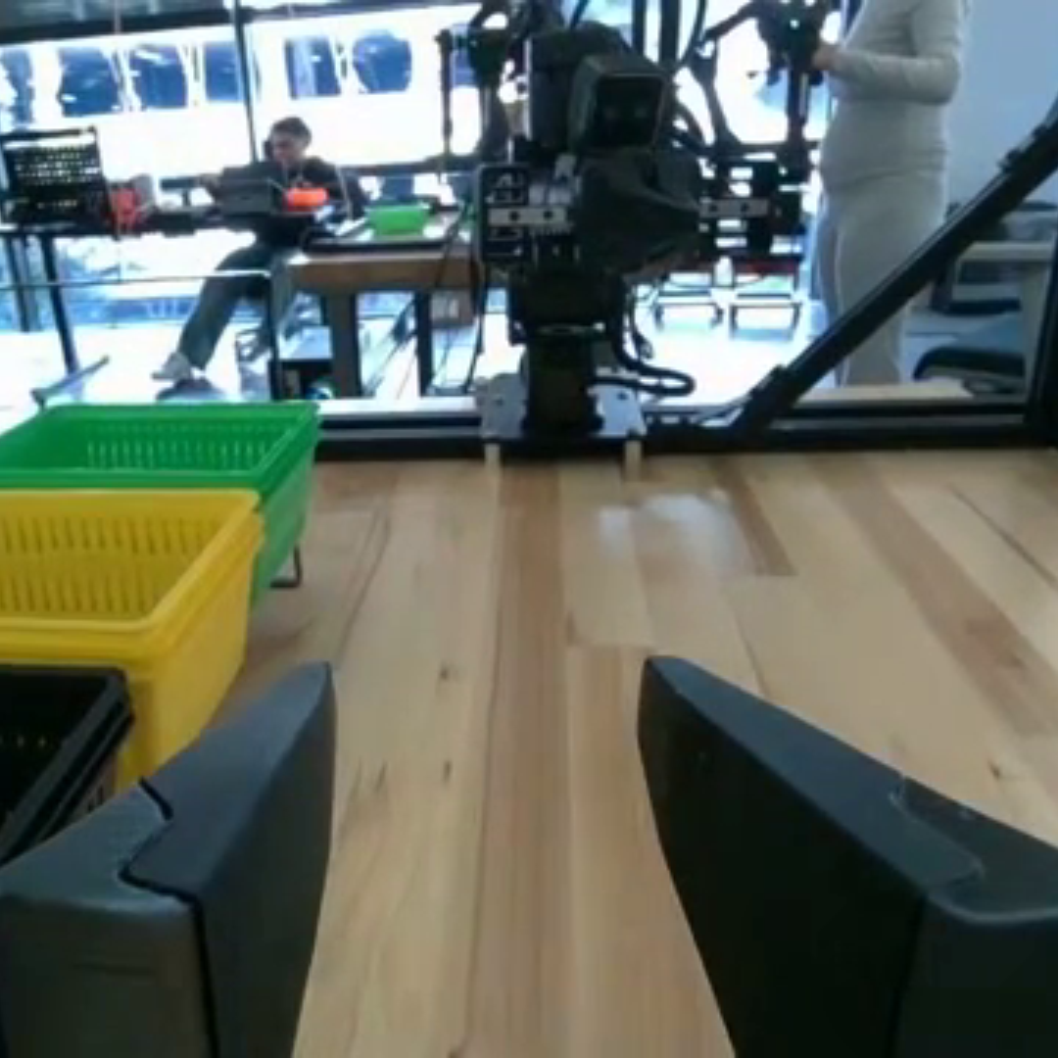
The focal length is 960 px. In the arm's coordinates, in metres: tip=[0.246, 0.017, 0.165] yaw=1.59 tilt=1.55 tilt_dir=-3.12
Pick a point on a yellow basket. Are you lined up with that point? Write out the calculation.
Yellow basket: at (19, 577)
Where the gripper would land, going straight down: below the image
Gap right in the image ≈ -0.175 m
Gap up in the image ≈ 0.272 m
Image right, in the arm's axes = (cos(yaw), sin(yaw)) = (cos(1.59), sin(1.59)) = (-0.019, 1.000)
Image up, in the arm's axes = (-sin(yaw), cos(yaw)) = (-1.000, -0.019)
Move = gap right × image right + gap up × image up = -0.175 × (-0.019, 1.000) + 0.272 × (-1.000, -0.019) = (-0.269, -0.180) m
New position = tip + move = (0.246, 0.017) + (-0.269, -0.180) = (-0.023, -0.163) m
Distance to move = √((-0.269)² + (-0.180)²) = 0.324 m
Lined up (within 0.02 m)? 0.324 ≥ 0.02, so no
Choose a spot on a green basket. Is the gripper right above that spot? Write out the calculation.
Green basket: at (89, 445)
Where the gripper would land, going straight down: below the image
Gap right in the image ≈ -0.180 m
Gap up in the image ≈ 0.401 m
Image right, in the arm's axes = (cos(yaw), sin(yaw)) = (cos(1.59), sin(1.59)) = (-0.019, 1.000)
Image up, in the arm's axes = (-sin(yaw), cos(yaw)) = (-1.000, -0.019)
Move = gap right × image right + gap up × image up = -0.180 × (-0.019, 1.000) + 0.401 × (-1.000, -0.019) = (-0.398, -0.188) m
New position = tip + move = (0.246, 0.017) + (-0.398, -0.188) = (-0.152, -0.171) m
Distance to move = √((-0.398)² + (-0.188)²) = 0.440 m
Lined up (within 0.02 m)? 0.440 ≥ 0.02, so no
